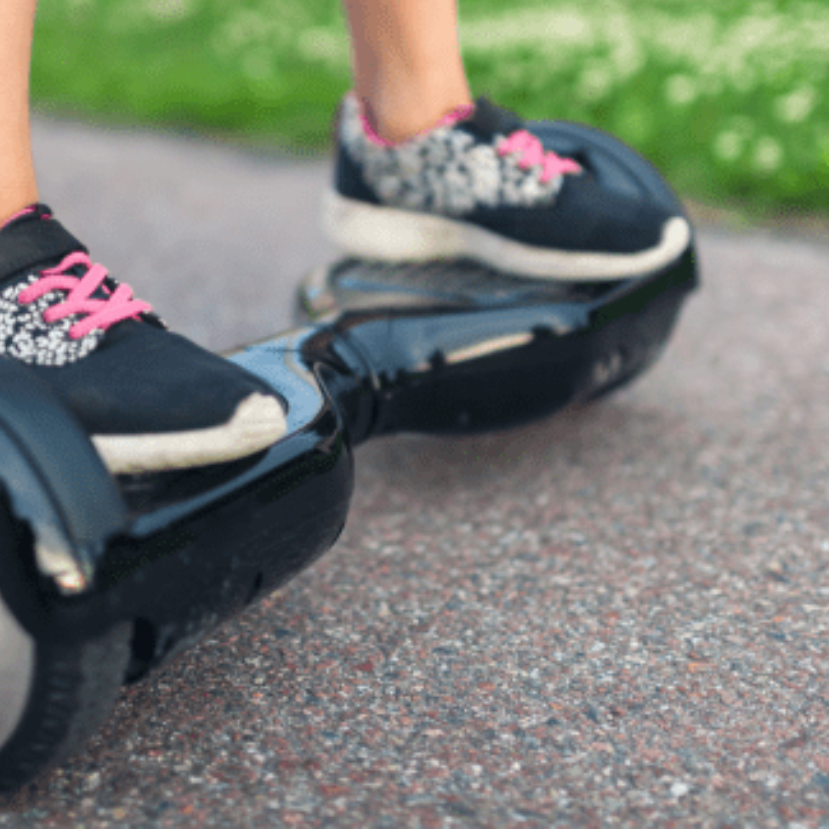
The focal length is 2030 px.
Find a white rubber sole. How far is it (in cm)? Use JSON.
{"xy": [483, 243], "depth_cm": 138.5}
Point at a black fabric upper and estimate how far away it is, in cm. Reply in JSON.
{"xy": [105, 373], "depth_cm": 101.0}
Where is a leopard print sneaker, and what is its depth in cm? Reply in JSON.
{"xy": [72, 343], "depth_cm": 102.9}
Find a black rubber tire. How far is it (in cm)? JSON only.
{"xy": [36, 730], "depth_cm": 94.9}
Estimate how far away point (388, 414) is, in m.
1.30
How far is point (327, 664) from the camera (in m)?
1.12
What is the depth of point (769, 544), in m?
1.27
